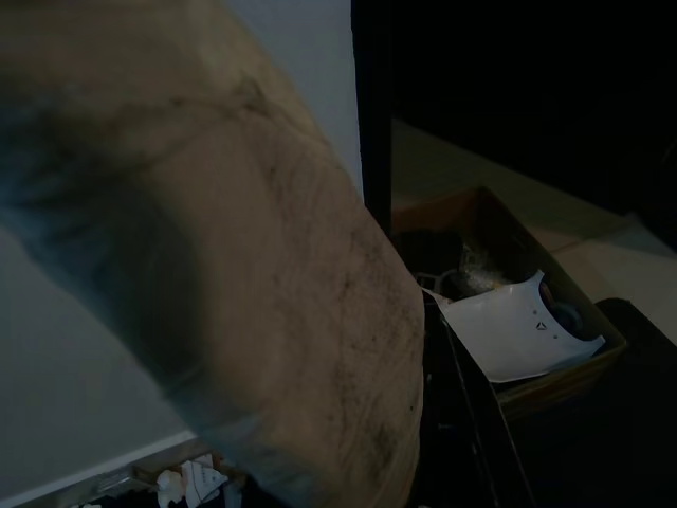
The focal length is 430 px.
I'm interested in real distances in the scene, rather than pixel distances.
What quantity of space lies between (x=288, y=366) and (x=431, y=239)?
868mm

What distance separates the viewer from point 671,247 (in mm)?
949

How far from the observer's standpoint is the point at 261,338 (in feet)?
0.20

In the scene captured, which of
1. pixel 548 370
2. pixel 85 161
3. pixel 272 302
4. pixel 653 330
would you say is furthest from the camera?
pixel 653 330

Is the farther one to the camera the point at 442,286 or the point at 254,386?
the point at 442,286

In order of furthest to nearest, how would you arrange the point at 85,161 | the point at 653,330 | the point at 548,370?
the point at 653,330 > the point at 548,370 > the point at 85,161

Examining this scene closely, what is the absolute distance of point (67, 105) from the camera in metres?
0.04

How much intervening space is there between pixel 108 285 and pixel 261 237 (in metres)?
0.02

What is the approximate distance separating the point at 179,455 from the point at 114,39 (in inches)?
32.30

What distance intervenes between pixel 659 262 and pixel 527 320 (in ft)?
1.44

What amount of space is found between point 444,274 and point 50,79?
0.85 metres

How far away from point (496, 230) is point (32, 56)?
0.94m

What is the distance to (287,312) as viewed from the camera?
6.6 cm

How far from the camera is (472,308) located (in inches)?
29.07

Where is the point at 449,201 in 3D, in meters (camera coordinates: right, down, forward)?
(0.231, -0.110, 0.901)

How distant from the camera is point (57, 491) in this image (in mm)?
689

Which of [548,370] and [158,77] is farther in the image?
[548,370]

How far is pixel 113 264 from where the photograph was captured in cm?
4.8

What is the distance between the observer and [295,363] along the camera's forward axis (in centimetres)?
6.6

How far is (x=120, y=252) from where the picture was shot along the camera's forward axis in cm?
4.8

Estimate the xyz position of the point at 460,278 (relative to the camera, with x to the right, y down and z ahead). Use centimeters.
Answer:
(23.5, 4.9, 82.7)

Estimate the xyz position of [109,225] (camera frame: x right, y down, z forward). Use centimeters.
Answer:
(-2.6, -0.3, 4.7)

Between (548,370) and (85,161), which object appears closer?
(85,161)
